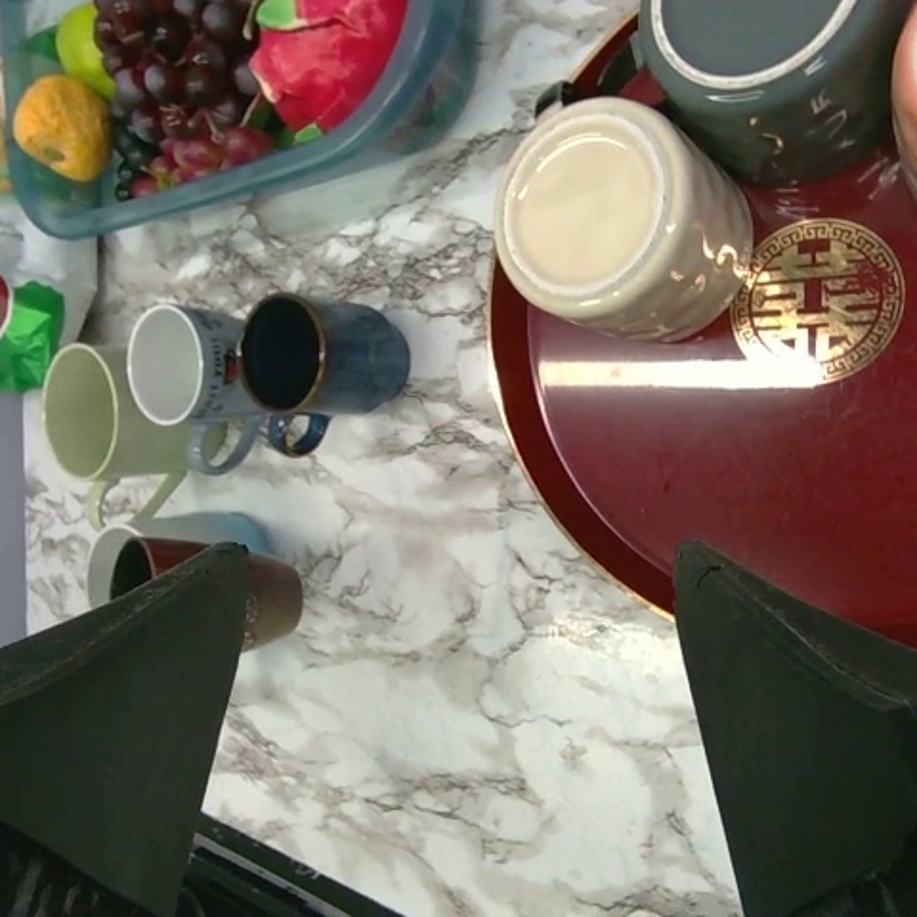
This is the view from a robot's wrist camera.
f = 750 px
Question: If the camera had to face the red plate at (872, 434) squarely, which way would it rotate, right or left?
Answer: Right

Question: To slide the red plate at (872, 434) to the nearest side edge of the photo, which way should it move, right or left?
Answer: Right

